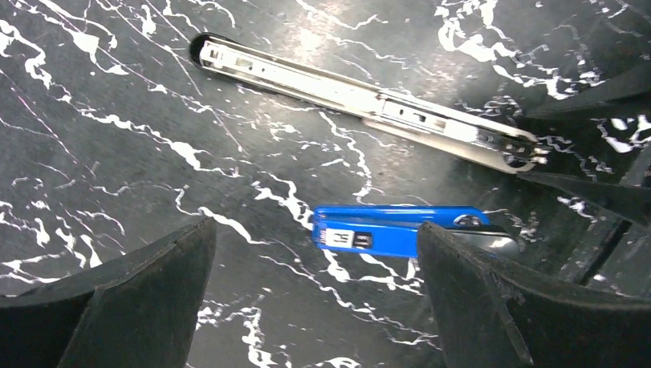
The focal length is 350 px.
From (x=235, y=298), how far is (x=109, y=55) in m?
0.220

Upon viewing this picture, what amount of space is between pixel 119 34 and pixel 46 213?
155 mm

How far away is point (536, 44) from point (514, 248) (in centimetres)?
17.3

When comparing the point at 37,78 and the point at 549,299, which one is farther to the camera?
the point at 37,78

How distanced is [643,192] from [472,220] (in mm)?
126

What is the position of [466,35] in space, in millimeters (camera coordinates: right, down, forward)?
(115, -121, 282)

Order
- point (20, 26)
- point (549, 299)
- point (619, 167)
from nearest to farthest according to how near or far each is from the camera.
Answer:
point (549, 299) < point (20, 26) < point (619, 167)

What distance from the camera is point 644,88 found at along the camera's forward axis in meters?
0.196

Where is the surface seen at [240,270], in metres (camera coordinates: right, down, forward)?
(-0.073, 0.074, 0.296)

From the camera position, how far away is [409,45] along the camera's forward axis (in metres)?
0.280

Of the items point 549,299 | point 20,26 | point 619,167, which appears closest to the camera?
point 549,299

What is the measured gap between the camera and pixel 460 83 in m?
0.288

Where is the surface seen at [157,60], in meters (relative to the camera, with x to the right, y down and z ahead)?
(-0.130, -0.095, 0.265)

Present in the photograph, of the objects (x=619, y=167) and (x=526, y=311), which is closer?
(x=526, y=311)

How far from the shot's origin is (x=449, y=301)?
11.2 centimetres

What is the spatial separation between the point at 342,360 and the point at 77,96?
12.41 inches

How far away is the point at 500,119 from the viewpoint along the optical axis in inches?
11.63

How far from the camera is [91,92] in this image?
26.4 centimetres

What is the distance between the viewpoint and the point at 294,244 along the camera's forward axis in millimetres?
297

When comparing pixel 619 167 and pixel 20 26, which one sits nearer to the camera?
pixel 20 26

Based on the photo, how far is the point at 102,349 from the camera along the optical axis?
0.234 ft

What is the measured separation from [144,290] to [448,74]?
273 millimetres

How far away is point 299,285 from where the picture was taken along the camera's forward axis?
30.3 cm
